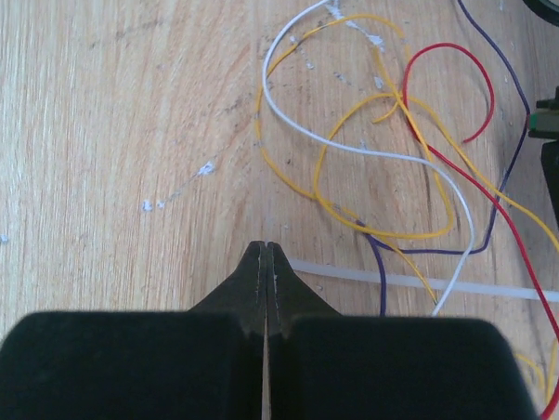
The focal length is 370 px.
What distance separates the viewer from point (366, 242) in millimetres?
186

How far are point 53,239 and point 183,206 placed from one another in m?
0.050

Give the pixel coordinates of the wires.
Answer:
[401, 98]

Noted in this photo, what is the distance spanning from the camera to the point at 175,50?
163 mm

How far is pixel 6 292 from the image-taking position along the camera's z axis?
131mm

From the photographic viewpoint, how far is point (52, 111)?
0.143 metres

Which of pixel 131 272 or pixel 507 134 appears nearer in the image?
pixel 131 272

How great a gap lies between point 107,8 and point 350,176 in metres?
0.135

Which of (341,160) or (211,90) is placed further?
(341,160)

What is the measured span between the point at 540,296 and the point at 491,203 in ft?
0.218

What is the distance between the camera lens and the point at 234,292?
0.299 feet

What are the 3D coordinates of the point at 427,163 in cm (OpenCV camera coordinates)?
(8.3, -2.6, 20.5)

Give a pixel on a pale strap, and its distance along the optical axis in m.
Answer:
(396, 281), 0.190 m

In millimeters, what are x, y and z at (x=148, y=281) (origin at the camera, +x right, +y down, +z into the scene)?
(-53, 29, 148)

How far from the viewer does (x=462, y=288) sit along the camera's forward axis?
0.205m

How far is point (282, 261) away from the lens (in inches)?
4.63

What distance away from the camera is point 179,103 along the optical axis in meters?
0.160

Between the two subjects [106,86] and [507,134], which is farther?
[507,134]

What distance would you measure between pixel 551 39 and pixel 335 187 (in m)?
0.215
